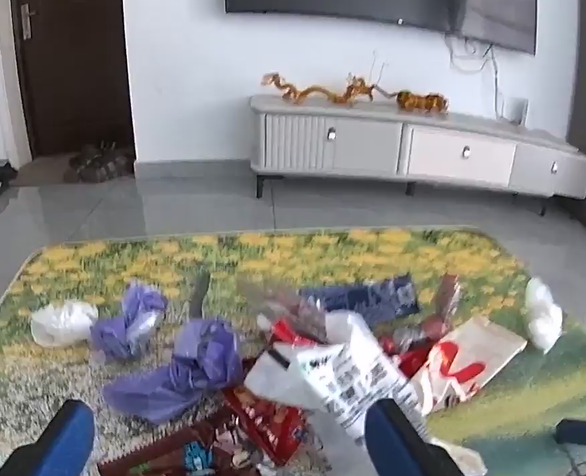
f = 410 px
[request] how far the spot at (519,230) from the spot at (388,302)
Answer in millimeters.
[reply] I'd say 1737mm.
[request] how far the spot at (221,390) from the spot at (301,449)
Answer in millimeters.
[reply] I'd say 64mm.
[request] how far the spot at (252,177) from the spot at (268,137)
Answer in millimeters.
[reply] I'd say 364mm.
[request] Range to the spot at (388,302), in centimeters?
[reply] Estimated at 33.8cm.
